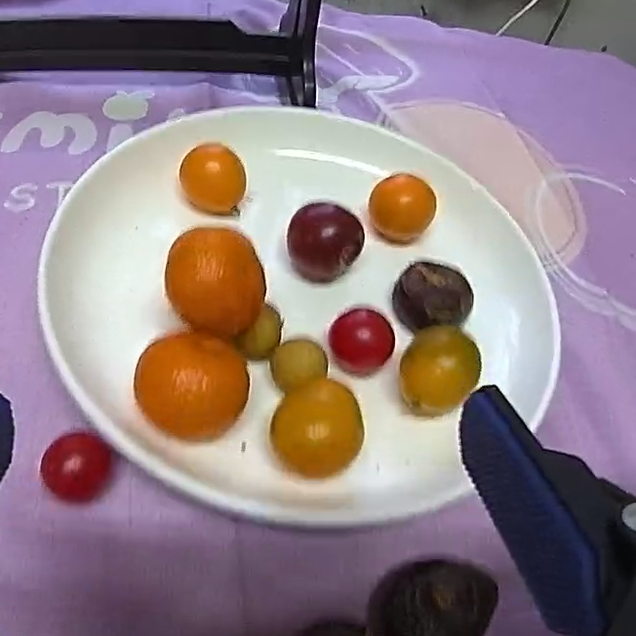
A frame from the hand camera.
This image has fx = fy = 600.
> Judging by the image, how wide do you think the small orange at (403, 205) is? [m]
approx. 0.039 m
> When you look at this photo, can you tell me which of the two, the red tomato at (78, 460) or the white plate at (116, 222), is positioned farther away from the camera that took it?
the white plate
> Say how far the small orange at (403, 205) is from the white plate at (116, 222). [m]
approx. 0.155 m
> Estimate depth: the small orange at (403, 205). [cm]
approx. 31.7 cm
